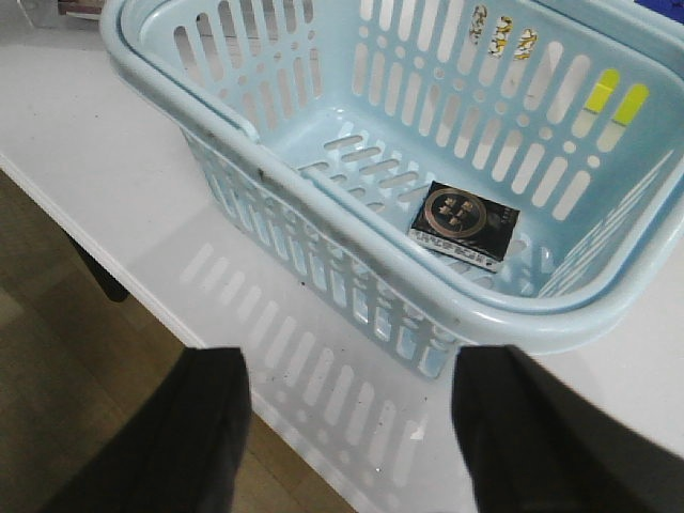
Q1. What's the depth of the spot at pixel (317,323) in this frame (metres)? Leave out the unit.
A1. 0.398

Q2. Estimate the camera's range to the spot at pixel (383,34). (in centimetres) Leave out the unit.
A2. 42.3

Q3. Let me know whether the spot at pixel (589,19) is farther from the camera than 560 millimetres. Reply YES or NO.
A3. NO.

